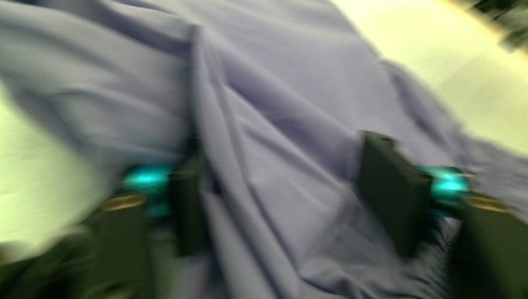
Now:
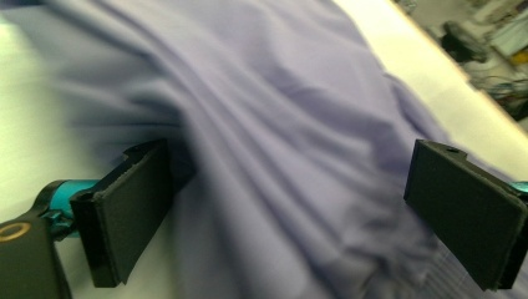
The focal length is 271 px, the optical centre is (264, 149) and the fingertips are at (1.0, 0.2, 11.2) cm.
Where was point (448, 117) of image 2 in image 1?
[474, 94]
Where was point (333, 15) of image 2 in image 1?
[313, 4]
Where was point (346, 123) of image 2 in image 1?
[325, 143]
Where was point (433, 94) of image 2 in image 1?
[453, 68]
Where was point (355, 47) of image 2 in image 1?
[340, 39]
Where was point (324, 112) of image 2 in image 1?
[304, 135]
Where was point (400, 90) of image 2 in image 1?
[402, 79]
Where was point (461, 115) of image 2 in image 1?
[492, 86]
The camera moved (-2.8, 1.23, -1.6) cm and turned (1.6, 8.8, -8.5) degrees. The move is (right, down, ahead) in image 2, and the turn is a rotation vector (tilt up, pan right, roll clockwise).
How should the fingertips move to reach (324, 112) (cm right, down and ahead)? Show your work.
In image 1: (304, 135)
Lens distortion: small
With the camera's turn undone = (304, 135) rotated by (-1.6, -8.8, 8.5) degrees = (263, 146)
Shift in x = 263 - 324 = -61 px
Pixels from centre = 263 - 264 = -1 px
Depth = (focal length * move right - pixels from centre * move ahead) / shift = (271 * (-2.8) - (-1) * (-1.6)) / (-61) = (-758.8 - 1.6) / (-61) = -760.4 / (-61) = 12.5 cm
Right of the camera = (x - centre x) * depth / focal length = (324 - 264) * 12.5 / 271 = 2.8 cm
Down from the camera = (y - centre y) * depth / focal length = (112 - 149) * 12.5 / 271 = -1.7 cm
From the fingertips = (right, down, depth) - fingertips = (2.8, -1.7, 12.5) - (1.0, 0.2, 11.2) = (1.8, -1.9, 1.3) cm
Would the fingertips close on that exact spot? no
